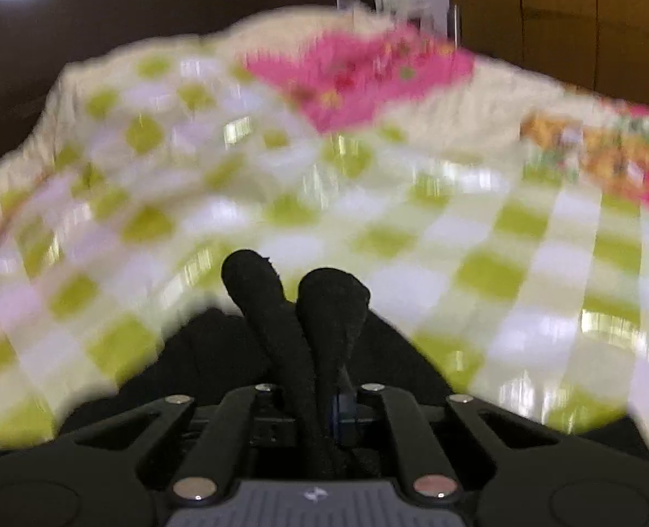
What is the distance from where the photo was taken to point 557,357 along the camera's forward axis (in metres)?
0.246

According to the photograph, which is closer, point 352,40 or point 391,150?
point 391,150

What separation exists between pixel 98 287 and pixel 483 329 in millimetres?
354

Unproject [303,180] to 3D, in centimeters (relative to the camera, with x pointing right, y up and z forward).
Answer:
(-2.4, 9.5, 46.4)

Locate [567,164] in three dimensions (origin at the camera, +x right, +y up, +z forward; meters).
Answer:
(0.355, 0.145, 0.509)

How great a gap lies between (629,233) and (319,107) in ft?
1.727

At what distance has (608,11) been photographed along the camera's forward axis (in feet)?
4.512

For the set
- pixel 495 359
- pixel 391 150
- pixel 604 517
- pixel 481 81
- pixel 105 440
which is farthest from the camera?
pixel 481 81

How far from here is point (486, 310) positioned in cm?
29.4

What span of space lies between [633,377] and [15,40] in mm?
1006

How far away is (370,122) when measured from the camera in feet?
2.075

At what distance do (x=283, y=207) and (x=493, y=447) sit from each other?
1.338 ft

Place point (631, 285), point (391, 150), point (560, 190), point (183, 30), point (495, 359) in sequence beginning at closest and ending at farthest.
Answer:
point (495, 359), point (631, 285), point (560, 190), point (391, 150), point (183, 30)

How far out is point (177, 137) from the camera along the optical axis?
565 mm

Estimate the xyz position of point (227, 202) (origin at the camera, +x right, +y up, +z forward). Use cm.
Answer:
(-10.7, 6.8, 44.1)

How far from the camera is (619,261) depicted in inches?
12.81

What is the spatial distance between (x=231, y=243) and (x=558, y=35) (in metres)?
2.161

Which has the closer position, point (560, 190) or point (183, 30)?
point (560, 190)

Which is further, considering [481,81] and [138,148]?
[481,81]

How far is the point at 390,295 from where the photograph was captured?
31.9 cm

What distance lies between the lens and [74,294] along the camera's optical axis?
366 mm

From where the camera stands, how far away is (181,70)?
608mm

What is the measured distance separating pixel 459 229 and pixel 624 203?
0.803 ft
